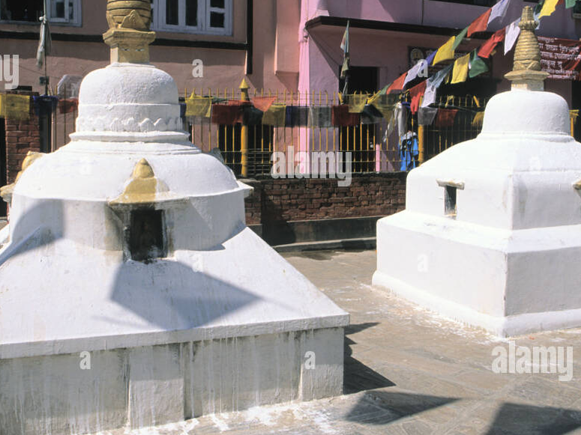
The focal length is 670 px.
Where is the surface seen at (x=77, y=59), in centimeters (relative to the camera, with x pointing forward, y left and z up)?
(1414, 448, 334)

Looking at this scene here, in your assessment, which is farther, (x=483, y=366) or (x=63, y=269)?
(x=483, y=366)

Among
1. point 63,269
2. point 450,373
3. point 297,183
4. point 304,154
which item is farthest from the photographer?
point 304,154

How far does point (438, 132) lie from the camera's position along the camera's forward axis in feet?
44.7

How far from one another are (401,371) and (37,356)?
9.32 ft

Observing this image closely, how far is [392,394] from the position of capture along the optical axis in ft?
16.3

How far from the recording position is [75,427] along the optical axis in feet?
13.7

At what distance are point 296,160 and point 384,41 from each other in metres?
3.87

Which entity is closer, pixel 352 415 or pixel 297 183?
pixel 352 415

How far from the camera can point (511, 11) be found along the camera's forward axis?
689 inches

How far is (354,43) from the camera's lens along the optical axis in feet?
50.7

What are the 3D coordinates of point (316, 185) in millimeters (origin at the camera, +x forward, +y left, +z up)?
(11871, -473, 577)

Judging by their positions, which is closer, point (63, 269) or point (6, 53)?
point (63, 269)

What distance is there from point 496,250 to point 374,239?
575cm

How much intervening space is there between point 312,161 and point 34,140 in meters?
4.96

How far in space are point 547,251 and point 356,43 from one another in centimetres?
994

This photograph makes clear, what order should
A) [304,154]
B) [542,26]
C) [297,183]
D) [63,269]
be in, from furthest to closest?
1. [542,26]
2. [304,154]
3. [297,183]
4. [63,269]

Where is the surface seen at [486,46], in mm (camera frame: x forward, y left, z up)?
(10661, -3173, 2783)

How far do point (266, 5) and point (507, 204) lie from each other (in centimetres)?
1050

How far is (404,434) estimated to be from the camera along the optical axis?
4284 millimetres

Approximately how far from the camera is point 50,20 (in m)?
13.9

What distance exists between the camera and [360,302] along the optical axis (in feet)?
25.9

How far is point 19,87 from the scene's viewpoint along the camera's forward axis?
13.6 m
